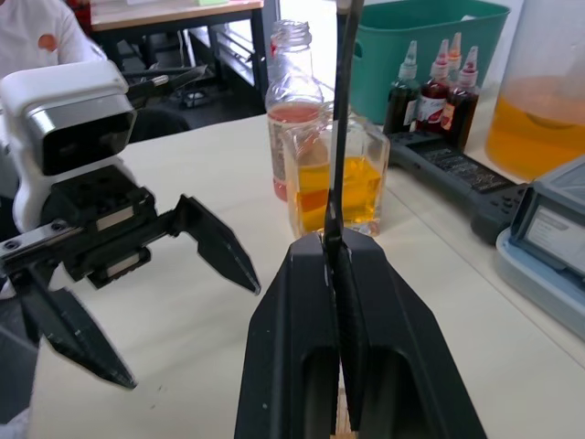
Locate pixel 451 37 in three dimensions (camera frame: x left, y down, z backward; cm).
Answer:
(-22.5, -25.7, -50.7)

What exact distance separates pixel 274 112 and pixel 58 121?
0.27 metres

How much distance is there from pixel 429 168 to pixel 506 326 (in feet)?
0.62

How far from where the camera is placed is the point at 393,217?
414 millimetres

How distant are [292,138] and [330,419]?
0.948 feet

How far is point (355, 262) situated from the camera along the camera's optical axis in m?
0.07

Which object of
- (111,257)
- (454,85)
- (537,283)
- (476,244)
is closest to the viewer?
(111,257)

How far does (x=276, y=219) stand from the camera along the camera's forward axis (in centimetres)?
41.7

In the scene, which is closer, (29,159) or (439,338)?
(439,338)

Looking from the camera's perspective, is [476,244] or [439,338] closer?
[439,338]

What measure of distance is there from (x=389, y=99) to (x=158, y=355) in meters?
0.42

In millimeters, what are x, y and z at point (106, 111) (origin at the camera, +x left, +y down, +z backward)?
(79, -45, -150)

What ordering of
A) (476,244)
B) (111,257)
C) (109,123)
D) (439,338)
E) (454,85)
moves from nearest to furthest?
(439,338)
(109,123)
(111,257)
(476,244)
(454,85)

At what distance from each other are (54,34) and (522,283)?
1.02m

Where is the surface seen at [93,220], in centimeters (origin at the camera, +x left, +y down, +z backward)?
(10.1, 0.2, -18.1)

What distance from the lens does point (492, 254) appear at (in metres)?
0.36

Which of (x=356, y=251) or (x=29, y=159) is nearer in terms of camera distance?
(x=356, y=251)

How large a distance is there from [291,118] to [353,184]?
100mm

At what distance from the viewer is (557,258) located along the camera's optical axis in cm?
29.0

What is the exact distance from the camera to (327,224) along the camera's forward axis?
8.8 cm

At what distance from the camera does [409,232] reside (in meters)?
0.39

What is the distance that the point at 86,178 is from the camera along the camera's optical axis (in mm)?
189

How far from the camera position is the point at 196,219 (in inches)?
8.64
